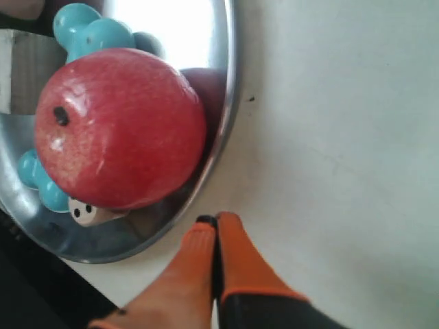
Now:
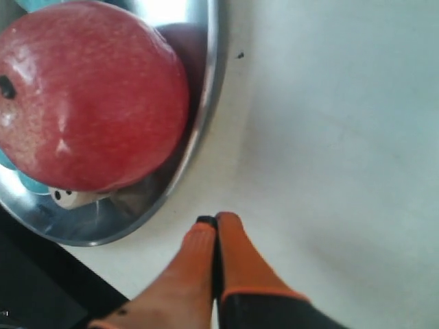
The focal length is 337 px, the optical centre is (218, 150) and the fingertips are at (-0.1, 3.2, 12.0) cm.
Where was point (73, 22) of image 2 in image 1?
[122, 68]
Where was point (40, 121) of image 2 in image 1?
[89, 146]
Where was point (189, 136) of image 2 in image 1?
[204, 165]
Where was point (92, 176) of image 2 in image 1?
[123, 194]
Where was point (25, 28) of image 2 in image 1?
[82, 70]
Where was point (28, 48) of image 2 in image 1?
[85, 86]
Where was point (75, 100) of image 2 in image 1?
[120, 130]
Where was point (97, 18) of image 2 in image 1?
[140, 65]
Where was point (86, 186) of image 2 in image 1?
[115, 203]
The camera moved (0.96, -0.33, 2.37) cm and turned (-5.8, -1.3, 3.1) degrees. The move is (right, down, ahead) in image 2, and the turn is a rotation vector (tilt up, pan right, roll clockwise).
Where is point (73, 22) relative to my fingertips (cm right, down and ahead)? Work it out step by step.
In image 1: (122, 68)
Lens distortion: small
Corrected for the turn = (122, 68) rotated by (5.8, 1.3, -3.1) degrees = (122, 37)
Shift in x = 122 - 73 = 49 px
Pixels from centre = 122 - 218 = -96 px
Depth = (focal length × move right - pixels from centre × move ahead) / shift = (337 × 0.96 - (-96) × 2.37) / 49 = (323.52 - (-227.52)) / 49 = 551.04 / 49 = 11.2 cm
Right of the camera = (x - centre x) × depth / focal length = (73 - 218) × 11.2 / 337 = -4.8 cm
Down from the camera = (y - centre y) × depth / focal length = (22 - 150) × 11.2 / 337 = -4.3 cm
From the fingertips = (right, down, depth) - fingertips = (-4.8, -4.3, 11.2) - (-0.1, 3.2, 12.0) = (-4.7, -7.5, -0.8) cm
Between the fingers? no
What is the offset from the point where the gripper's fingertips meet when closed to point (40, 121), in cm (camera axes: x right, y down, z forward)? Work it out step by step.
In image 1: (89, 146)
Lens distortion: small
Corrected for the turn = (89, 146) rotated by (5.8, 1.3, -3.1) degrees = (96, 119)
Shift in x = 96 - 40 = 56 px
Pixels from centre = 96 - 218 = -122 px
Depth = (focal length × move right - pixels from centre × move ahead) / shift = (337 × 0.96 - (-122) × 2.37) / 56 = (323.52 - (-289.14)) / 56 = 612.66 / 56 = 10.9 cm
Right of the camera = (x - centre x) × depth / focal length = (40 - 218) × 10.9 / 337 = -5.8 cm
Down from the camera = (y - centre y) × depth / focal length = (121 - 150) × 10.9 / 337 = -0.9 cm
From the fingertips = (right, down, depth) - fingertips = (-5.8, -0.9, 10.9) - (-0.1, 3.2, 12.0) = (-5.7, -4.1, -1.1) cm
Between the fingers? no
